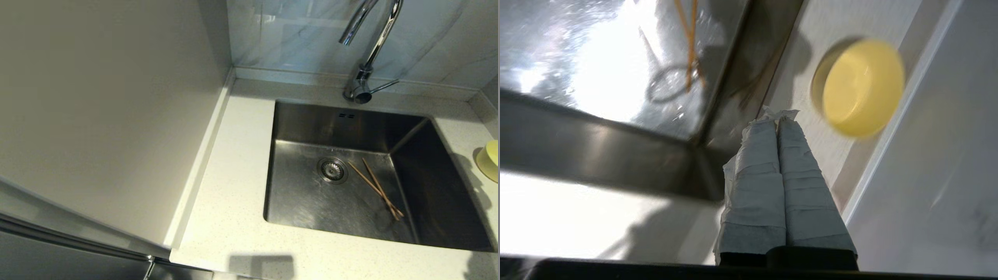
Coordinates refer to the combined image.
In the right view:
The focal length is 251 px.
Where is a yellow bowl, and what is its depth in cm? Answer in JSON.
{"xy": [862, 88], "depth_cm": 34.7}
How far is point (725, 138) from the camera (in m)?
0.43
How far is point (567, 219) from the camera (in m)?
0.29
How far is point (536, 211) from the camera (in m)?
0.27
